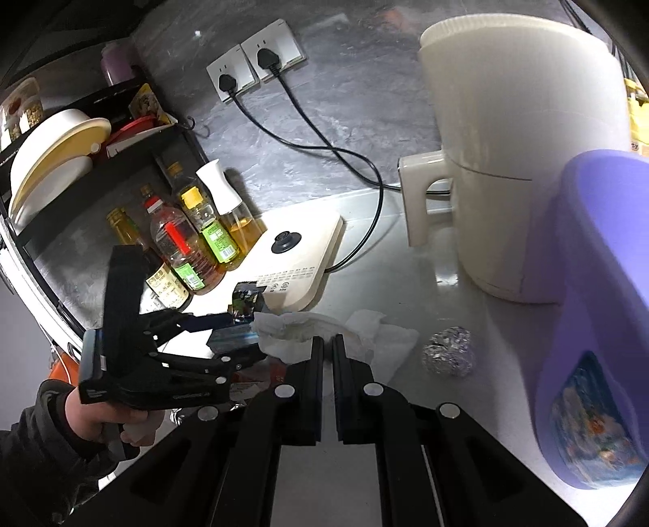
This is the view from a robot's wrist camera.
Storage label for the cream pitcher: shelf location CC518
Of the two, the point at 138,149 and the spot at 339,483, which is closest to the camera?

The spot at 339,483

distance camera the foil ball at 448,350

172 millimeters

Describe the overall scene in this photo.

A light-coloured kitchen counter holds a large cream pitcher, a purple plastic container, a crumpled foil ball and a translucent plastic bag. Bottles stand near a black shelf stacked with bowls, and two black plugs are in the wall sockets behind. Black gripper fingers reach in from the bottom, and a hand holding another black device is at the left.

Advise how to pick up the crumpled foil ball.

Pinch it gently to avoid crushing it.

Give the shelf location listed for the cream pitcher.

CC518

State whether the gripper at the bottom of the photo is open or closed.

The gripper is slightly open, with a narrow gap between its fingers.

How far off is the spot at 426,181 from whoever took this picture?

233 millimeters

